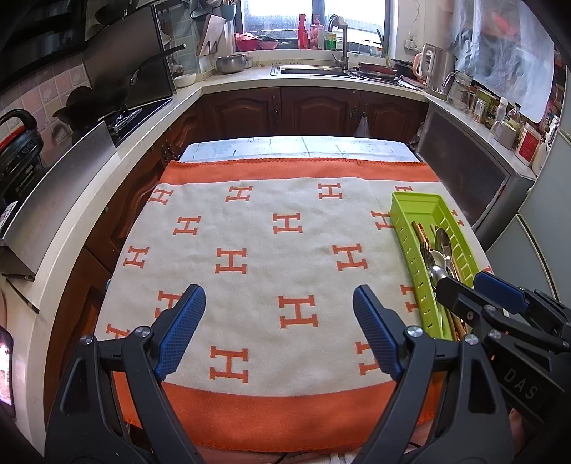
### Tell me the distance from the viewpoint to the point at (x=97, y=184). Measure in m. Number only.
0.313

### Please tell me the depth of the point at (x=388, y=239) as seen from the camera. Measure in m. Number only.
0.328

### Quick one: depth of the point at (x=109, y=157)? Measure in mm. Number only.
377

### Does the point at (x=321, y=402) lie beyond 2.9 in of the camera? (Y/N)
Y

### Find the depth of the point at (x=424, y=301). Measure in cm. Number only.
23.2

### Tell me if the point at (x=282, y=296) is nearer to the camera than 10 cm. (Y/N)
N

